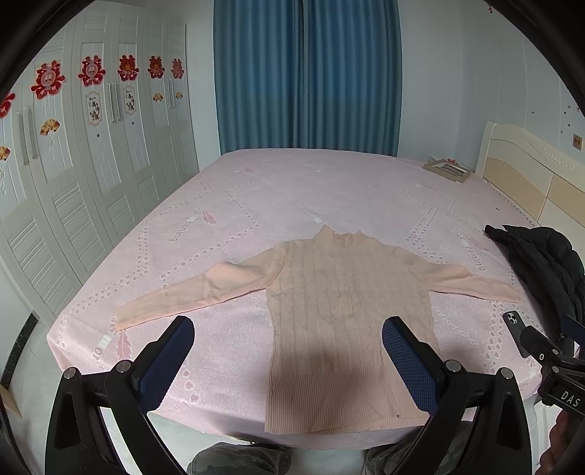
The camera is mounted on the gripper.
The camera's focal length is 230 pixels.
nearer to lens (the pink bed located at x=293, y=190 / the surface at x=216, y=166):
pink bed located at x=293, y=190
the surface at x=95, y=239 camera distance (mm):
1095
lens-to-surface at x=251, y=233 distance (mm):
676
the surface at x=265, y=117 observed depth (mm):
1956
